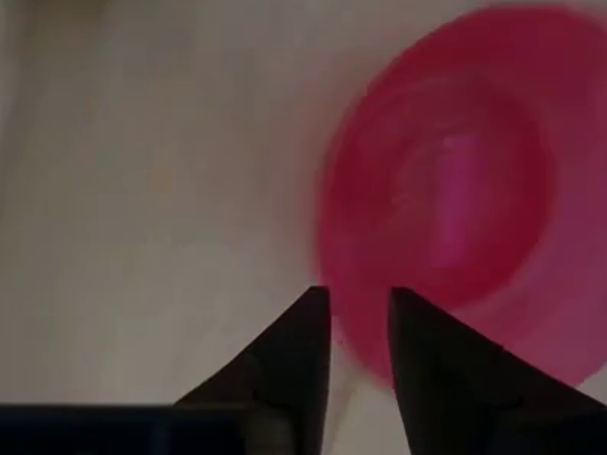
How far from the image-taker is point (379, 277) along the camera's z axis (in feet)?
0.572

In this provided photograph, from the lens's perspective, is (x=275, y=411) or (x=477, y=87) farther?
(x=477, y=87)

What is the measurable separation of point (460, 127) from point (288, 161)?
5.9cm

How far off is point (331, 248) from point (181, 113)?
0.065m

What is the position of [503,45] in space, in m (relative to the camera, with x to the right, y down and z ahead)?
(0.067, -0.061, 0.163)

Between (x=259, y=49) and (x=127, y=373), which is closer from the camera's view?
(x=259, y=49)

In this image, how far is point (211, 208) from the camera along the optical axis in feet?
0.530

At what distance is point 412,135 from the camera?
0.530ft

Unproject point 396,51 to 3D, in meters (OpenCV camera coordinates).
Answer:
(0.030, -0.057, 0.159)

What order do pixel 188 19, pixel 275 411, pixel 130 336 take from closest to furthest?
1. pixel 275 411
2. pixel 188 19
3. pixel 130 336

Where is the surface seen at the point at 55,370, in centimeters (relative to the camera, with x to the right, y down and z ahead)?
(-8.2, 4.7, 16.6)

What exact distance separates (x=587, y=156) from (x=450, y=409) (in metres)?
0.149

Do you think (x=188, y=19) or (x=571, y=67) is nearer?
(x=188, y=19)

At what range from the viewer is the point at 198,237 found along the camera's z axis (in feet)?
0.535

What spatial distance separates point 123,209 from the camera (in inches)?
6.16

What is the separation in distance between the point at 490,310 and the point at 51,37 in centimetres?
17.2

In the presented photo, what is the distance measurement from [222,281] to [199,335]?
2.1cm

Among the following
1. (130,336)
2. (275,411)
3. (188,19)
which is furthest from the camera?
(130,336)

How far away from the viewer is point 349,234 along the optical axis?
0.168 meters

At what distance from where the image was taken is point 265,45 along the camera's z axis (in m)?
0.151

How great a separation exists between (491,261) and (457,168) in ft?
0.130

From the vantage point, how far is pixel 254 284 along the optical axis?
0.172 metres

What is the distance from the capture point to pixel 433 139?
16.4cm
